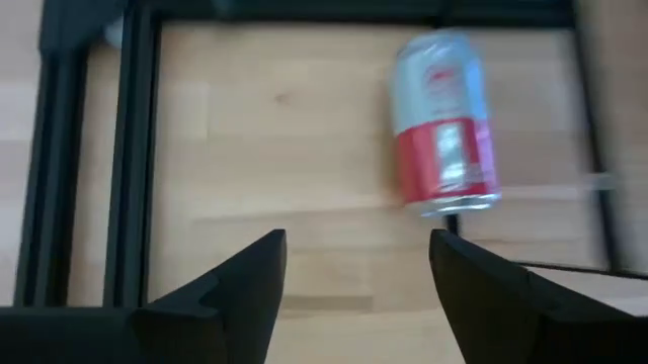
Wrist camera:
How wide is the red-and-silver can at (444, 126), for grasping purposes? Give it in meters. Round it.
0.07 m.
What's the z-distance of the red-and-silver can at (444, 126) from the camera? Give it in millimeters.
225 mm.
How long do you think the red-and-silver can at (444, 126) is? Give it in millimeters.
133 mm.
